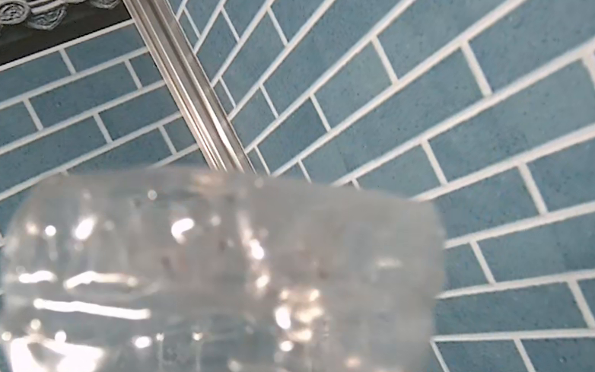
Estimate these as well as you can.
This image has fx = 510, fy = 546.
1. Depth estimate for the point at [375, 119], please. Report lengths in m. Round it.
0.46 m
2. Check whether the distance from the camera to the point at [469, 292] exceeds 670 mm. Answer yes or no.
No
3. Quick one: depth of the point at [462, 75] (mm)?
388 mm
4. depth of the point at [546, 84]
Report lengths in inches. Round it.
14 in
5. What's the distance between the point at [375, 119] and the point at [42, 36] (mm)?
389 mm
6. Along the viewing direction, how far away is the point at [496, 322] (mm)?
443 mm
